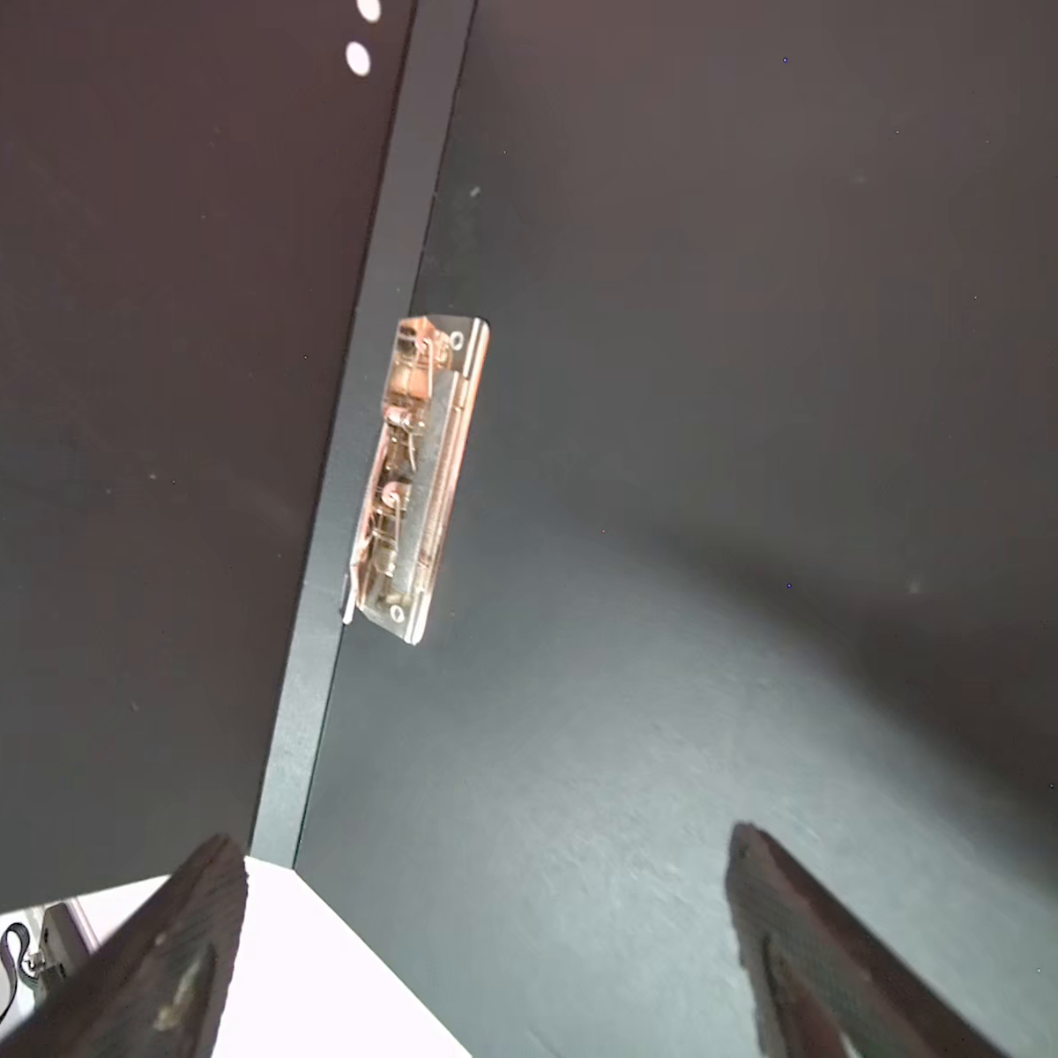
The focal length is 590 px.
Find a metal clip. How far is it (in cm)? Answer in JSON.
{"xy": [425, 398], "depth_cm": 19.0}
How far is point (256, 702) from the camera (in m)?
0.21
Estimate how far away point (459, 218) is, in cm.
18.3
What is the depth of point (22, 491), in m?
0.15
